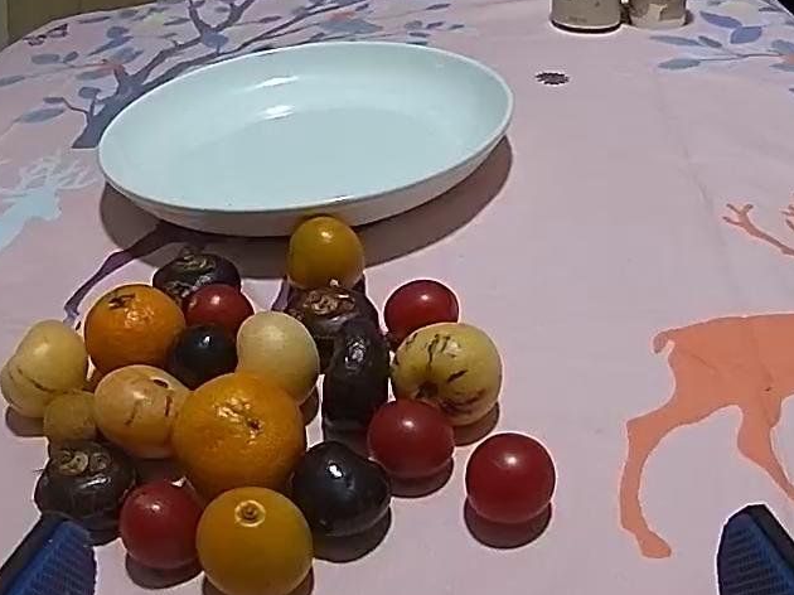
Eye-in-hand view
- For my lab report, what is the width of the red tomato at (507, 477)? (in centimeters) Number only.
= 3.0
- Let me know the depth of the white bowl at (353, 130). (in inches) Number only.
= 19.8
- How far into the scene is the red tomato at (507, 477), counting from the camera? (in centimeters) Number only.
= 25.0
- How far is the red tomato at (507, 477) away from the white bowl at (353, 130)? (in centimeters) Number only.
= 31.3
